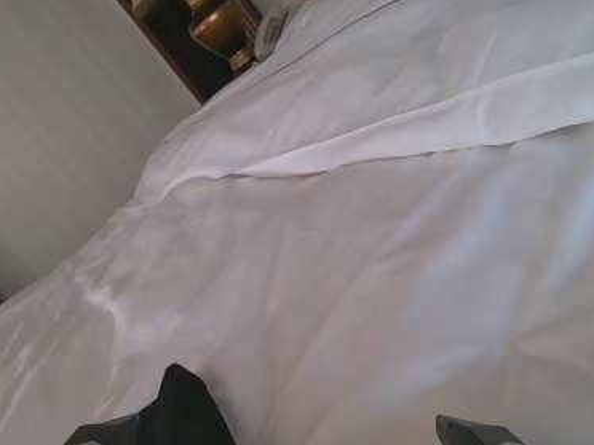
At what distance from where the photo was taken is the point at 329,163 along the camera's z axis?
1.828 ft

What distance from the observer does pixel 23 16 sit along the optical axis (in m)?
3.28

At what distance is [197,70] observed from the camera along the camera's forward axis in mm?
3535

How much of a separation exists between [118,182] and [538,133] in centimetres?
334.0

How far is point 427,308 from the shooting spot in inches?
11.30

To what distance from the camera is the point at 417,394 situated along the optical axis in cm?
24.7

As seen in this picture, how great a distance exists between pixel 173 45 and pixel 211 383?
335.3 centimetres

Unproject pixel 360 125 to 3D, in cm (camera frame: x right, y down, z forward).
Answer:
(4.9, -7.6, 50.7)

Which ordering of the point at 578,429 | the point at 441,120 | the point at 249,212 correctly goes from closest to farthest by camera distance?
the point at 578,429 < the point at 441,120 < the point at 249,212

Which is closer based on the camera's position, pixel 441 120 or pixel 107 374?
pixel 441 120

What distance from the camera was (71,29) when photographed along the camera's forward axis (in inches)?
133.38

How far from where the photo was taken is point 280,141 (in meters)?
0.67

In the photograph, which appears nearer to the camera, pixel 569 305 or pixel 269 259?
pixel 569 305

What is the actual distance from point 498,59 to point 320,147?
8.69 inches

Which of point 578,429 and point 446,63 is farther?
point 446,63

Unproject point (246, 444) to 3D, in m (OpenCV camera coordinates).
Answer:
(-0.025, 0.111, 0.304)

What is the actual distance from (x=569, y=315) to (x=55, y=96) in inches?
136.99

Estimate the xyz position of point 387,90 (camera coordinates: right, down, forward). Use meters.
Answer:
(0.069, -0.101, 0.498)

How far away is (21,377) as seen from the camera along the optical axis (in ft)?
2.23

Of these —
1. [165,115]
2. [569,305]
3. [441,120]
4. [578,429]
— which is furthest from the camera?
[165,115]

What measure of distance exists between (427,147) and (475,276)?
159 mm

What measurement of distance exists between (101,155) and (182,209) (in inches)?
110.60

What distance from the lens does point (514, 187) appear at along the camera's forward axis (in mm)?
322
